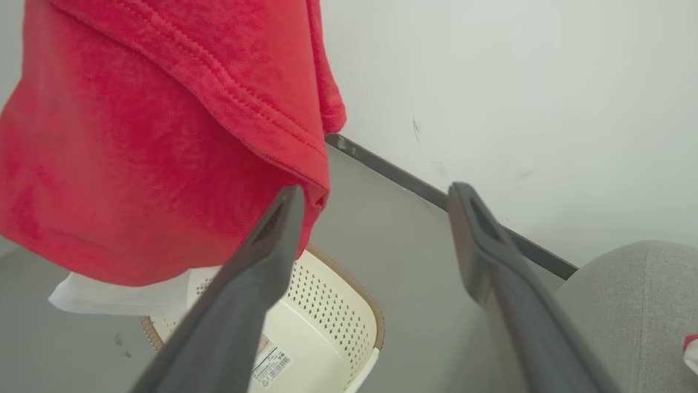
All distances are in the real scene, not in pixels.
Determine the distance from the point at (94, 346) to the point at (416, 343). 54.7 cm
Give the pixel coordinates of the basket. Answer 'missing' if you can't see it. (319, 332)
